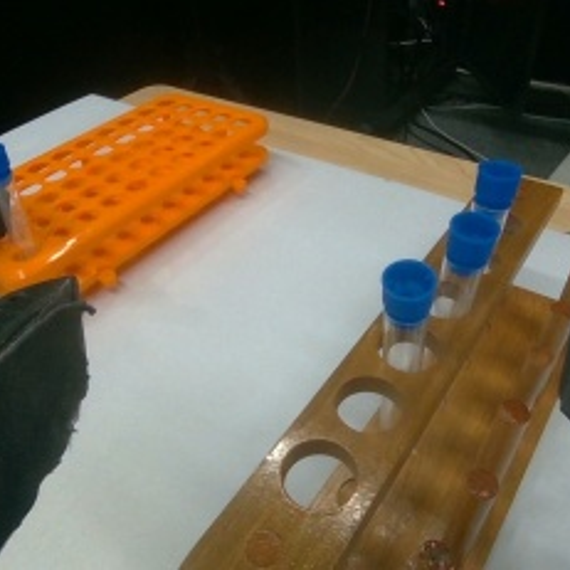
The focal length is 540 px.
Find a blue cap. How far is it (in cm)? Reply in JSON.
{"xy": [408, 277], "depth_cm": 16.7}
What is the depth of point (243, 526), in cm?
14.9
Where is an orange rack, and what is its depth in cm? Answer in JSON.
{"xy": [117, 186], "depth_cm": 37.6}
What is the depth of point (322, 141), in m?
0.544
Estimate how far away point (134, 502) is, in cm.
24.8
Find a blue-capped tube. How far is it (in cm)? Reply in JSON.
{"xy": [475, 230], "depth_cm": 18.4}
